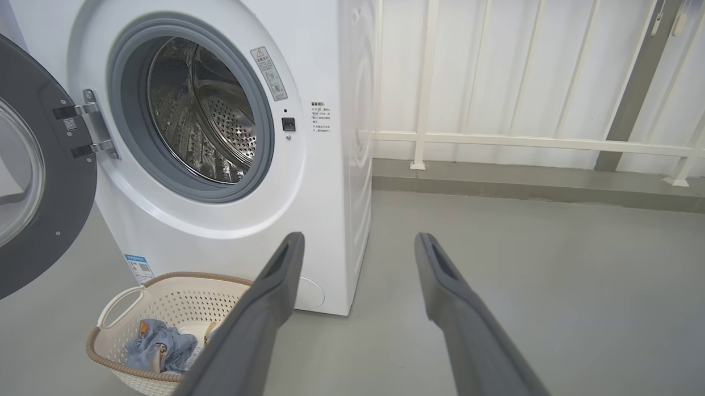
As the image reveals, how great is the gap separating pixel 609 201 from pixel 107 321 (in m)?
1.644

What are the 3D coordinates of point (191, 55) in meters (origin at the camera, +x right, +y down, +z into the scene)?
(-0.424, -0.374, 0.716)

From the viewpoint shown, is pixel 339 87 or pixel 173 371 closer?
pixel 339 87

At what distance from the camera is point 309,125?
0.435 m

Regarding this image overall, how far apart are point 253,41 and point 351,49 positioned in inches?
5.85

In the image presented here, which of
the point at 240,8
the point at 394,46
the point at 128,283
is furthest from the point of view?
the point at 394,46

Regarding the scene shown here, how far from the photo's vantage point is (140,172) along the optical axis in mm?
563

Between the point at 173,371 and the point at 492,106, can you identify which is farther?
the point at 492,106

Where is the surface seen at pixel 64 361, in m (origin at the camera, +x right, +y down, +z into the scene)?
(-0.612, 0.348, 0.553)

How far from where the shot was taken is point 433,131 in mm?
1269

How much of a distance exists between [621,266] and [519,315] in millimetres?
422

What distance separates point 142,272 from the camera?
0.694 meters

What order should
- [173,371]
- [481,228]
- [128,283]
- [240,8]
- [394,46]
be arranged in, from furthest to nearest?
[394,46] → [481,228] → [128,283] → [173,371] → [240,8]

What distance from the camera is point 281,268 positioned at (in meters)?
0.078

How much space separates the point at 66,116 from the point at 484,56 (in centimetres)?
127.5

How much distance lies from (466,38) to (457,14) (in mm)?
94

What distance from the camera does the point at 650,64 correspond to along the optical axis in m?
1.000

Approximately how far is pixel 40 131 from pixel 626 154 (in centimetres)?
193.3

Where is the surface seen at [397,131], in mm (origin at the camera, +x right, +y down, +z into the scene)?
(203, -303, 1274)

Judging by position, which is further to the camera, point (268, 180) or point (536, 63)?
point (536, 63)

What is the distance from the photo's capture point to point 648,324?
0.617m

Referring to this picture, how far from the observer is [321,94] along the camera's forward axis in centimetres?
41.0

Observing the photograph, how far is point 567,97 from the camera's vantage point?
1071mm
